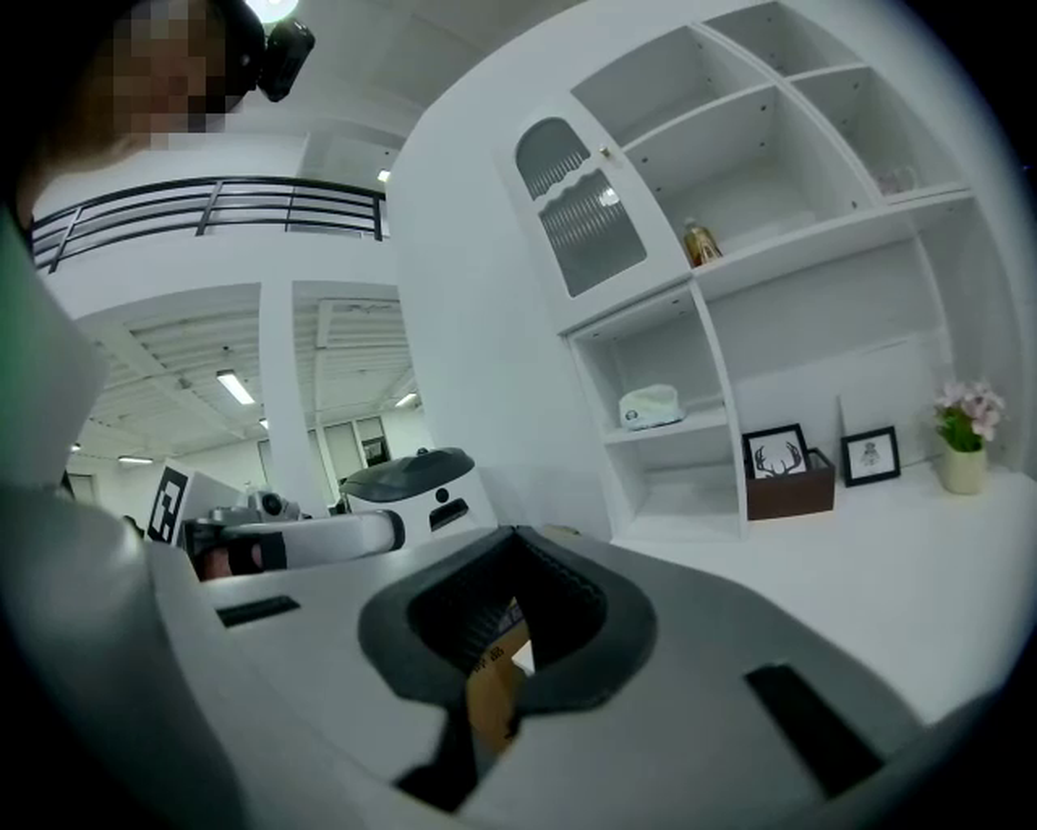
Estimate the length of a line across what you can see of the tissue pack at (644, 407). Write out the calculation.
Physical size ≈ 11.7 cm
Edges: (620, 411), (678, 402)
Apparent size = √((678 - 620)² + (411 - 402)²) = 59 px
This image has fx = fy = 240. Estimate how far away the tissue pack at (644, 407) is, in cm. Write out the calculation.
Distance = focal length × physical size / apparent size = 240 × 11.7 / 59 = 47.6 cm
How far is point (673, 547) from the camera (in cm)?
42.5
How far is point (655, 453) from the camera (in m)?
0.66
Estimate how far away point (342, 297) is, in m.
1.55
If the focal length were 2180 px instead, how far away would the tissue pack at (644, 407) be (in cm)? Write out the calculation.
Distance = focal length × physical size / apparent size = 2180 × 11.7 / 59 = 432.3 cm
